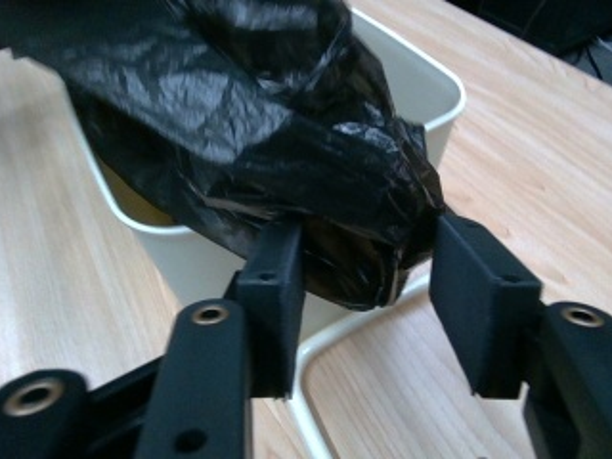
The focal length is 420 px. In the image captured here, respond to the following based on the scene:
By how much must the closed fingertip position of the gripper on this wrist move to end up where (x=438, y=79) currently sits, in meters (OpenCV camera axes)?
(0.048, -0.078, 0.082)

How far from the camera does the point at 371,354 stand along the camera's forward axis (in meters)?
0.253

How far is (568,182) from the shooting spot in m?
0.338

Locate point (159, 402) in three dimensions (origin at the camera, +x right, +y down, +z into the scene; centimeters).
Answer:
(-1.8, 2.2, 5.3)

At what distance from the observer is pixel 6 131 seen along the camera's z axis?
1.362ft

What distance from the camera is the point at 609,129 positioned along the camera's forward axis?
0.381 meters

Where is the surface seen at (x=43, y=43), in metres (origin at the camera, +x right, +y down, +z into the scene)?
(-0.061, -0.043, 0.099)

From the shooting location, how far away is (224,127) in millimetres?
88

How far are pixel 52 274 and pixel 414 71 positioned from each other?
0.279m

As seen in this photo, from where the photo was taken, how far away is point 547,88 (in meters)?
0.425

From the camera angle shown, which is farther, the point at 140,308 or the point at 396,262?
the point at 140,308

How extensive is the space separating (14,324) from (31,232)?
8.1cm

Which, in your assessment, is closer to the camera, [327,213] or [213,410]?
[213,410]

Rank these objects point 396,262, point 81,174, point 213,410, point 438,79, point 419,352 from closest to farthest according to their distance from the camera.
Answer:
1. point 213,410
2. point 396,262
3. point 438,79
4. point 419,352
5. point 81,174

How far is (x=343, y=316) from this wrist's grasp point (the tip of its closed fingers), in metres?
0.153

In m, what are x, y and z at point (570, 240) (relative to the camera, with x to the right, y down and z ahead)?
(0.199, 0.008, 0.301)

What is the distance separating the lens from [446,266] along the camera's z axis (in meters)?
0.093

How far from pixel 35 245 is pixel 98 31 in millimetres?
282

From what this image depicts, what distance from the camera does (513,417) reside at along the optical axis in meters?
0.226

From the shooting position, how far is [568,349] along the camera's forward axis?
5.8 cm

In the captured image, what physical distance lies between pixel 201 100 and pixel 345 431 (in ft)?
0.657

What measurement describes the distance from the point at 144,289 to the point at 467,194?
10.12 inches

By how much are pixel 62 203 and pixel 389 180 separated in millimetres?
338

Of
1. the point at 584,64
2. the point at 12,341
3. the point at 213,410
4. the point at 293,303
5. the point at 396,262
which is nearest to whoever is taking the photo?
the point at 213,410

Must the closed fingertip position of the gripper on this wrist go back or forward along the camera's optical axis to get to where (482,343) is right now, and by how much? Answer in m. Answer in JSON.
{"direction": "back", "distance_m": 0.037}

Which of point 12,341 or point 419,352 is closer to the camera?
point 419,352

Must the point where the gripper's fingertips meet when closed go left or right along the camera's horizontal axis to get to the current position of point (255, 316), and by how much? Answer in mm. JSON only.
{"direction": "left", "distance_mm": 24}
